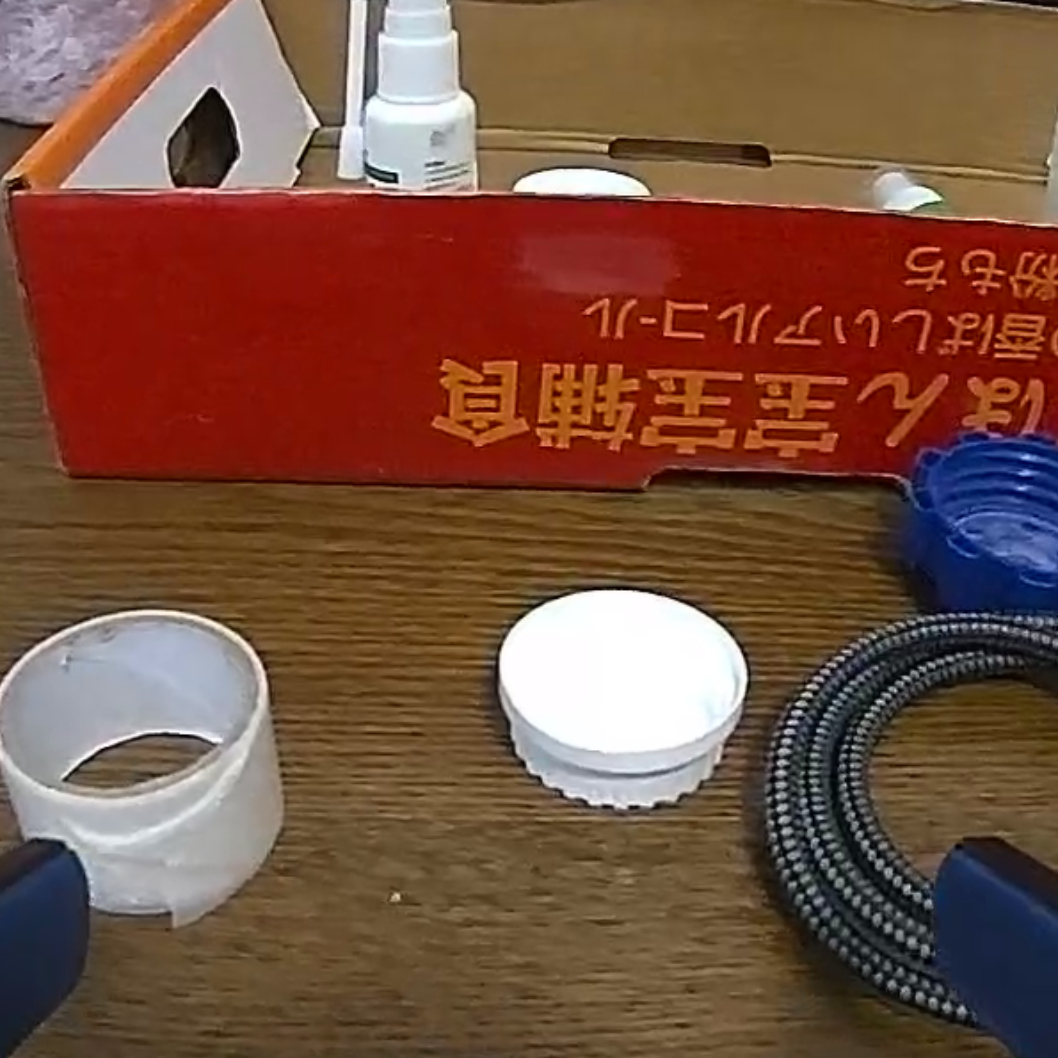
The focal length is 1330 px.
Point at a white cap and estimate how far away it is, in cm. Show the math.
Location: (625, 687)
Edges: (502, 698), (744, 698)
Size in pixels = 744 - 502 = 242 px
Physical size: about 4.0 cm
Distance = focal length * physical size / size in pixels = 1330 * 4.0 / 242 = 22.0 cm
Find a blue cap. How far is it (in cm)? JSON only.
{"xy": [1010, 518], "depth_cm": 26.5}
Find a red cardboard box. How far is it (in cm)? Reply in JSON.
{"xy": [230, 310], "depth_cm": 26.5}
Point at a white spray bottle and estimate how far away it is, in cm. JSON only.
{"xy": [416, 134], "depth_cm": 32.1}
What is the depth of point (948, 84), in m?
0.453
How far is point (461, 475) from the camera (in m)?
0.290
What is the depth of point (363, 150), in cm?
33.0
